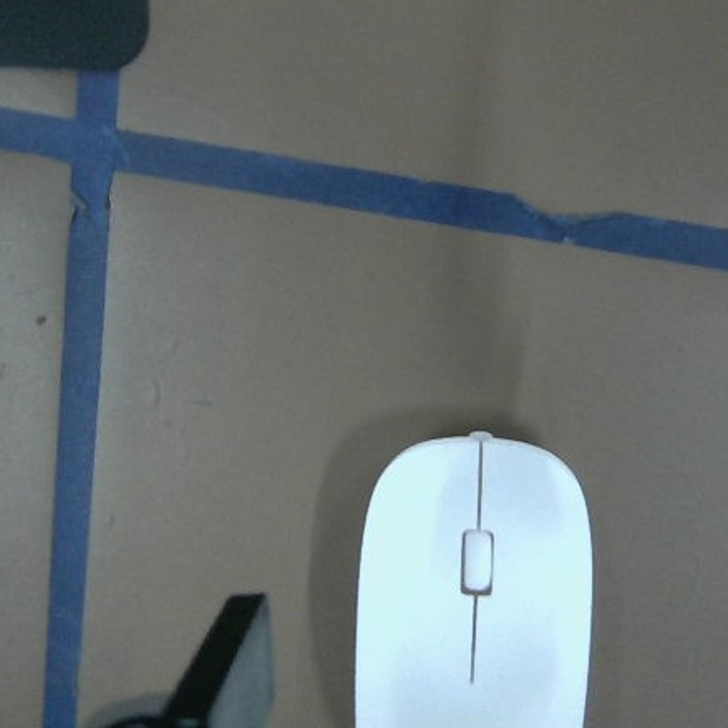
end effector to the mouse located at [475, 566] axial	0.9 inches
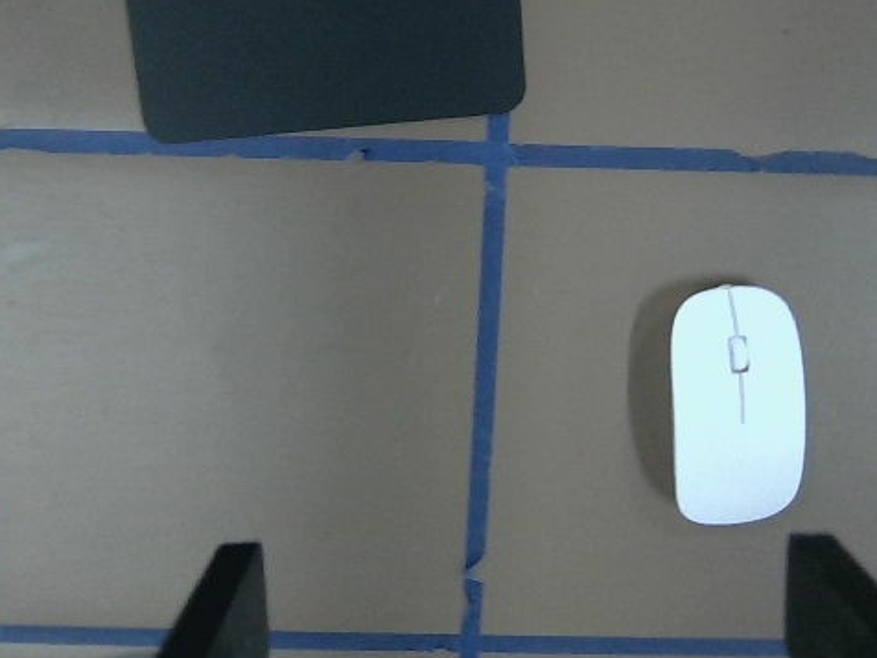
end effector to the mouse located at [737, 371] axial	8.2 inches
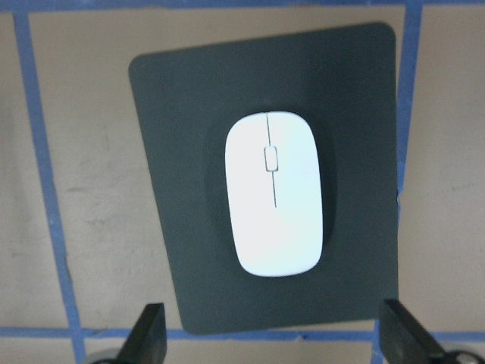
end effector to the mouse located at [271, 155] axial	2.6 inches
